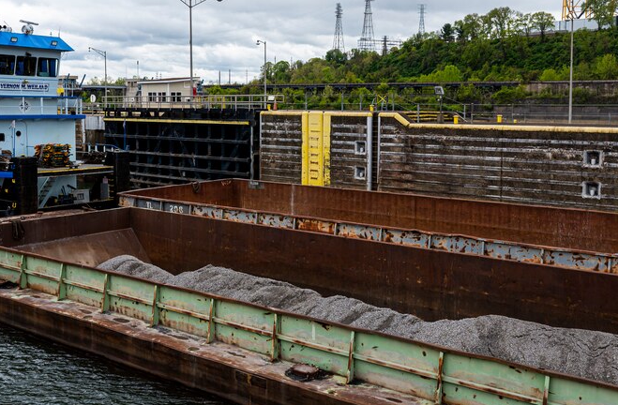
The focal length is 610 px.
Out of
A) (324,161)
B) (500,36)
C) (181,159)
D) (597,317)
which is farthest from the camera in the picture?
(500,36)

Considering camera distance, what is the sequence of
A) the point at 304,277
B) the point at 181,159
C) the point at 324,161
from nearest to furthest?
the point at 304,277
the point at 324,161
the point at 181,159

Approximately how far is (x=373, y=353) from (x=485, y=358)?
5.72 feet

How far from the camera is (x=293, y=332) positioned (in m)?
10.1

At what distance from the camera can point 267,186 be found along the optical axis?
22123 millimetres

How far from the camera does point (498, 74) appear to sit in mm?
61549

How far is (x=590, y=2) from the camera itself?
69640 millimetres

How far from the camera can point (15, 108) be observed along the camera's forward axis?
22106 mm

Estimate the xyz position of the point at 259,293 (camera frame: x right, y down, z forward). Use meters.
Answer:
(-1.07, 1.93, 13.16)

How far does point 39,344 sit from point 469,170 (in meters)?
15.9

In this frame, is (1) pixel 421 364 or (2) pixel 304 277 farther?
(2) pixel 304 277

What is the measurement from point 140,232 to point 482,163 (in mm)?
12423

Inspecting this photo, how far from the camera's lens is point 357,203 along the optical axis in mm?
19890

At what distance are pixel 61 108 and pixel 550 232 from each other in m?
18.3

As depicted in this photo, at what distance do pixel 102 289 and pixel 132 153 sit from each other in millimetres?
21869

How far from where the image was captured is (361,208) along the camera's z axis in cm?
1978

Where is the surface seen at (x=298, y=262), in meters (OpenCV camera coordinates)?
(-0.27, 1.50, 15.43)

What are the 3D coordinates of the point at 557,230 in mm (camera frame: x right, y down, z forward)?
(6604, 712, 16448)

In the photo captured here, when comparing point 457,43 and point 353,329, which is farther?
point 457,43

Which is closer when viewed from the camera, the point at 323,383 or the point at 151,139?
the point at 323,383

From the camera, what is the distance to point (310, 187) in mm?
20720

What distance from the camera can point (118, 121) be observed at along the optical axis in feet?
112

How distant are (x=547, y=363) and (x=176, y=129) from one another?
24798 mm
